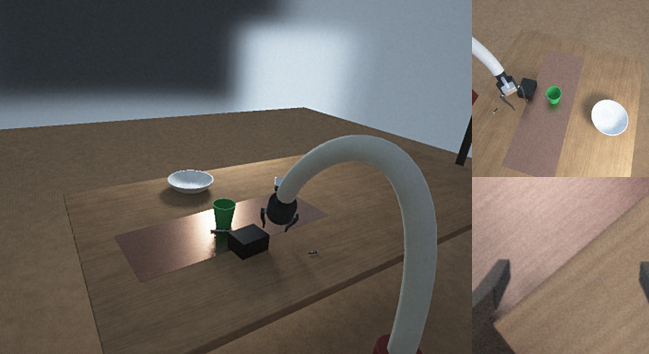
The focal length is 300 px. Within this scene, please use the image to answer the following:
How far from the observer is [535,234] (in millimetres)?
184

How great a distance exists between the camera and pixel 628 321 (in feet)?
0.562

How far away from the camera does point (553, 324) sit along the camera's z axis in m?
0.176

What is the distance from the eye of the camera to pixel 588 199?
18.4cm
